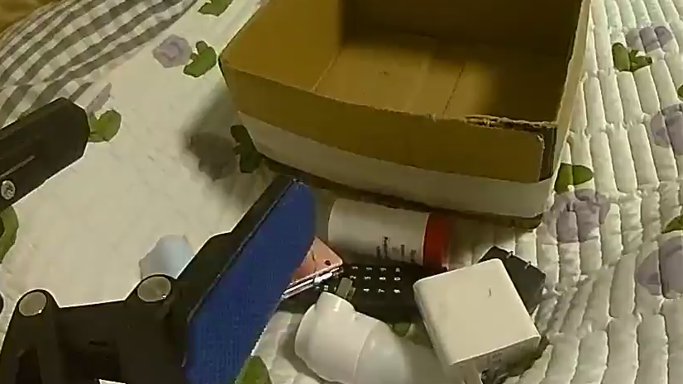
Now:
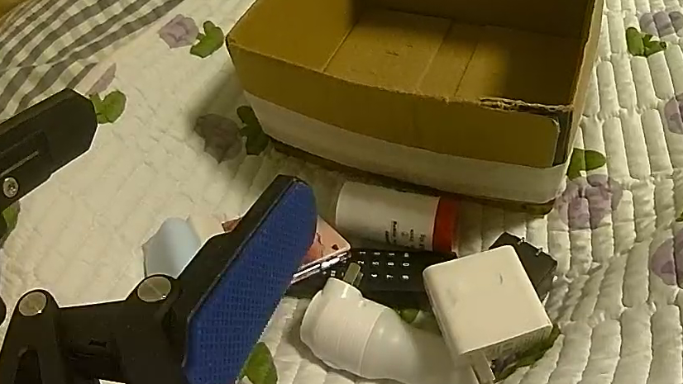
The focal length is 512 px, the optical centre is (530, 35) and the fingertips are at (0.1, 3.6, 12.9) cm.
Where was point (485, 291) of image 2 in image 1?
[474, 303]
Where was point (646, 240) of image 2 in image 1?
[632, 253]
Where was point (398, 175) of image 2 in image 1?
[388, 192]
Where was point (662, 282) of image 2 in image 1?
[648, 292]
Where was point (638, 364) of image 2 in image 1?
[625, 373]
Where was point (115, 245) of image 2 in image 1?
[113, 262]
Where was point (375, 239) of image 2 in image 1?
[367, 255]
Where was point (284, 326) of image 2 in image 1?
[279, 340]
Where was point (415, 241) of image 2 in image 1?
[406, 256]
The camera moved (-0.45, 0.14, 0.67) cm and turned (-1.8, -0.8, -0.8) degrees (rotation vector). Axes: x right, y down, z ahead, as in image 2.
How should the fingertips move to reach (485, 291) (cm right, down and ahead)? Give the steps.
In image 1: (474, 303)
Lens distortion: too large to triangulate
Depth by eye ≈ 22.2 cm
Right of the camera ≈ -2.2 cm
Down from the camera ≈ 12.3 cm
From the fingertips = (right, down, depth) − fingertips = (-2.2, 12.3, 22.2) − (0.1, 3.6, 12.9) = (-2.3, 8.7, 9.3) cm
Would the fingertips close on that exact spot? no
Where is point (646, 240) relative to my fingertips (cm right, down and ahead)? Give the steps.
In image 1: (632, 253)
Lens distortion: significant, but it mostly cancels in the depth
Corrected for the turn = (632, 253) rotated by (1.8, 0.8, 0.8) degrees = (635, 236)
Parallax in x = 635 − 646 = -11 px
Pixels from centre = 635 − 530 = 105 px
Depth = (focal length × move right − pixels from centre × move ahead) ÷ parallax = (512 × (-0.45) − 105 × 0.67) ÷ (-11) = (-230.4 − 70.35) ÷ (-11) = -300.75 ÷ (-11) = 27.3 cm
Right of the camera ≈ 6.6 cm
Down from the camera ≈ 11.9 cm
From the fingertips = (right, down, depth) − fingertips = (6.6, 11.9, 27.3) − (0.1, 3.6, 12.9) = (6.5, 8.3, 14.4) cm
Would the fingertips close on that exact spot? no
